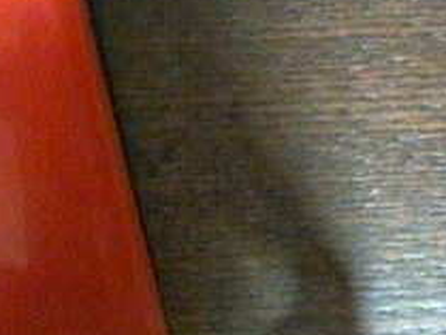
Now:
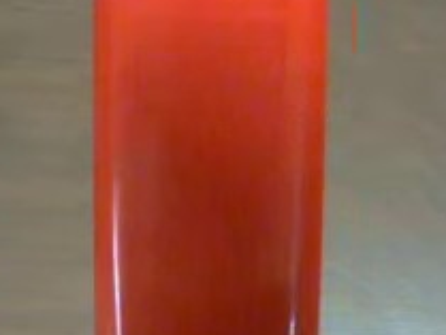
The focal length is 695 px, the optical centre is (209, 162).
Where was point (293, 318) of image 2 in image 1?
moved
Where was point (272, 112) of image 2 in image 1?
moved
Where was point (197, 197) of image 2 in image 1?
moved
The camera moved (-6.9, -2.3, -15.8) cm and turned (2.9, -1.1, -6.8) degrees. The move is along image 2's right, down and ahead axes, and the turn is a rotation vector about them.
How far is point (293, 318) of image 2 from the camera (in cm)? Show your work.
Same point in image 1: it moved, so can't triangulate
Depth by eye ≈ 6.2 cm
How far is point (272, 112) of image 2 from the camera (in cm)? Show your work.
Same point in image 1: it moved, so can't triangulate
Depth by eye ≈ 5.9 cm
